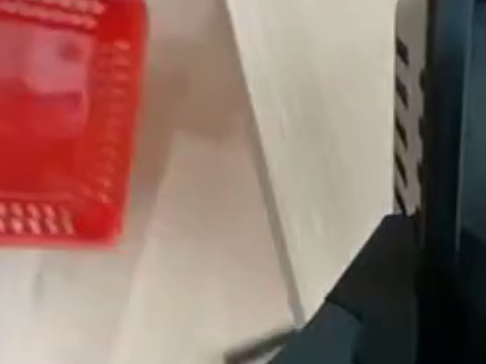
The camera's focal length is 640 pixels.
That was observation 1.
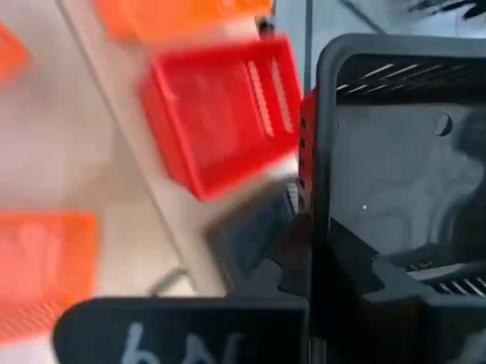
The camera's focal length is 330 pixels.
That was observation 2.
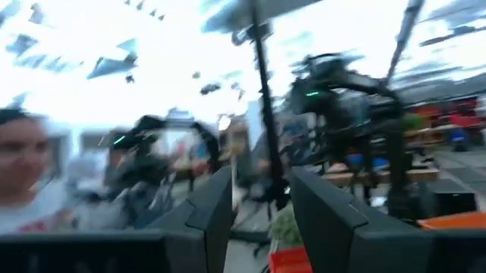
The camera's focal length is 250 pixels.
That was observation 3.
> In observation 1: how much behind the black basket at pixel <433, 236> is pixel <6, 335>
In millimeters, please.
250 mm
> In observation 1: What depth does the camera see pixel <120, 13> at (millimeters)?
282 mm
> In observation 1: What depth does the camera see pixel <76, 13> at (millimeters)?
298 mm
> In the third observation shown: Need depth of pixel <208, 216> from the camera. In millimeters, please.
64 mm
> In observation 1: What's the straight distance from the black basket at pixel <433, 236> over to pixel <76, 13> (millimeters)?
251 mm
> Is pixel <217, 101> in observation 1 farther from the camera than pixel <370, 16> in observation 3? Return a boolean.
false
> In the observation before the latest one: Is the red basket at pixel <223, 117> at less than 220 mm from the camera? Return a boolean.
false
